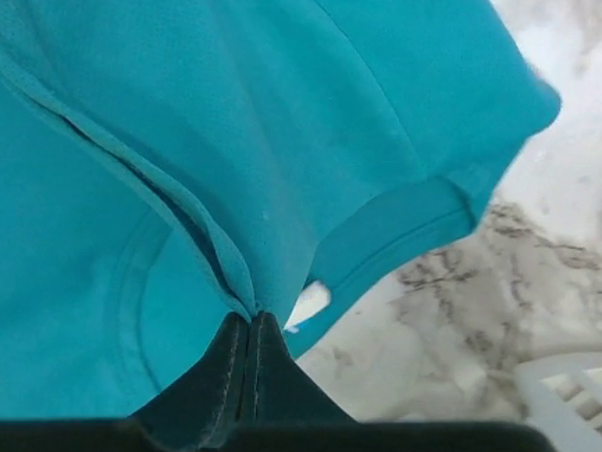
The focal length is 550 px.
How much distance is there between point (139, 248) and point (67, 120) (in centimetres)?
6.3

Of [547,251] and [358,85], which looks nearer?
[358,85]

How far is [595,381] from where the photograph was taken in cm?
24.9

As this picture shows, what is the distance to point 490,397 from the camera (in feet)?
0.951

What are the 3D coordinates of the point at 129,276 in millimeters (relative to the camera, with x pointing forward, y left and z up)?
(224, 71, -21)

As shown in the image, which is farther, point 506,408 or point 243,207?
point 506,408

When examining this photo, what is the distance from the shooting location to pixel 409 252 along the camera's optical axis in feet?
0.787

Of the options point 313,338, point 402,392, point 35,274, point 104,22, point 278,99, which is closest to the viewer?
point 104,22

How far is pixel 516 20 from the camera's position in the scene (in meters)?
0.224

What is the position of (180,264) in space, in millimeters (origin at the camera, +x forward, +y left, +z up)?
(224, 50, -16)

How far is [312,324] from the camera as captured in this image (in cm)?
24.3

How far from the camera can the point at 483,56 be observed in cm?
20.1

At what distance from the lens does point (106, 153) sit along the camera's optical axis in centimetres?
17.4

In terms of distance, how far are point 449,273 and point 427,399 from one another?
0.072 m

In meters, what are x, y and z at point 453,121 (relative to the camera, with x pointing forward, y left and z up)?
(0.207, -0.057, 0.039)

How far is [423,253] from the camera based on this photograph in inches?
9.93

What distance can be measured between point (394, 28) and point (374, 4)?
0.42 inches

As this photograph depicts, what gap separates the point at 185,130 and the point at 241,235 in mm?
38

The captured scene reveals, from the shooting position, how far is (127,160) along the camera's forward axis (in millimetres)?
170

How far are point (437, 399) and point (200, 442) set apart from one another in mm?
268

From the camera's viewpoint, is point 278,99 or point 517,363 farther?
point 517,363

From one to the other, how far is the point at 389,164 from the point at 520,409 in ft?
0.569

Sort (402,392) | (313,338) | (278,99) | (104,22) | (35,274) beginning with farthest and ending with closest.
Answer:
(402,392) > (313,338) > (35,274) > (278,99) > (104,22)
